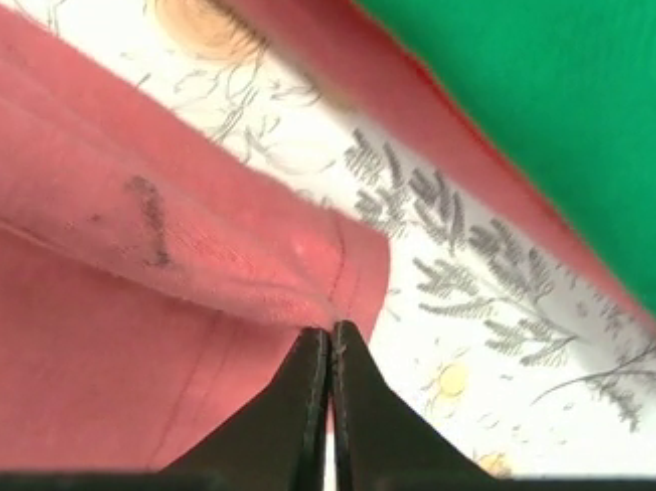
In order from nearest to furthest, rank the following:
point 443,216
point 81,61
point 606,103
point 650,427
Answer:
1. point 606,103
2. point 81,61
3. point 443,216
4. point 650,427

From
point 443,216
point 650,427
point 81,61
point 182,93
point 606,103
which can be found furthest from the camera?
point 650,427

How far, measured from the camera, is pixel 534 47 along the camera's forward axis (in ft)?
0.50

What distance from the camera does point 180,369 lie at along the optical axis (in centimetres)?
20.9

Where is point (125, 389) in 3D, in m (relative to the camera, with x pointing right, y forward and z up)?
(-0.053, 0.207, -0.037)

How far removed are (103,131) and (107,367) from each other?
61mm

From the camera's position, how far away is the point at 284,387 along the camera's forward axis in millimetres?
109

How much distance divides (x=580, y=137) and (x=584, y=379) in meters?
0.14

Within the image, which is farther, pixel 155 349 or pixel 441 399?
pixel 441 399

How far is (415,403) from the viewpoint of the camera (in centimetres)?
24.6

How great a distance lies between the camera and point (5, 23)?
17.6 centimetres

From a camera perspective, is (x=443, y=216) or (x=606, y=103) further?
(x=443, y=216)

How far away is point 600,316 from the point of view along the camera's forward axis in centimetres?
27.2

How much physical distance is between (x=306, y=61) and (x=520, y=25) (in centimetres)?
6.8

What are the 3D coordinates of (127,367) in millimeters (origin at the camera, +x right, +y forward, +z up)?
(-52, 206, -32)

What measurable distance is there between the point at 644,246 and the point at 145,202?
111 millimetres

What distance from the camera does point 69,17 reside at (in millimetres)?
190

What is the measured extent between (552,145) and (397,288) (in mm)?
85

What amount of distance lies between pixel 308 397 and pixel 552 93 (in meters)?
0.09

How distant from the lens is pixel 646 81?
15.6 centimetres

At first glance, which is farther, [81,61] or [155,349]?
[155,349]

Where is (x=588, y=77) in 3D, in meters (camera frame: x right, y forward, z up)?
(0.051, 0.155, 0.033)

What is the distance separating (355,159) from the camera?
8.88 inches
